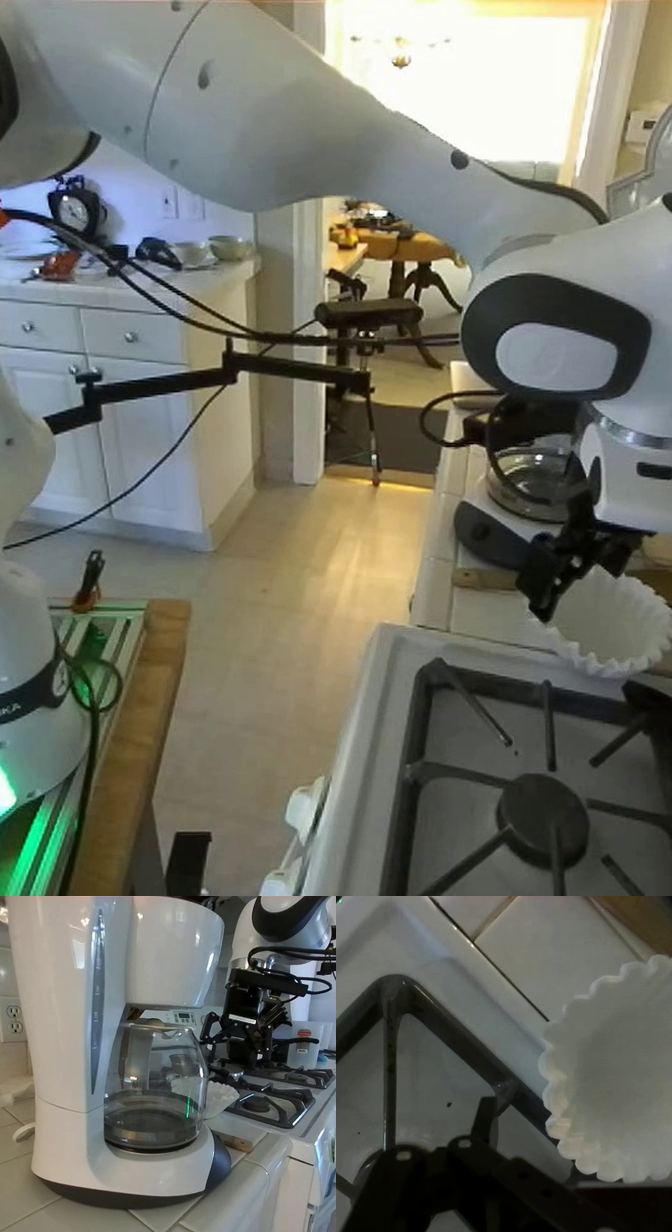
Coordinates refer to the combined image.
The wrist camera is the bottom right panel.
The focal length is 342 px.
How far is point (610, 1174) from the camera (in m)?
0.227
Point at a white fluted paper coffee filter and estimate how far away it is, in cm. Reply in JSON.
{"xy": [645, 1054], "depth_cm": 27.1}
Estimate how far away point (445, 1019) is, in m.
0.241
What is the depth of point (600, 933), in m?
0.248
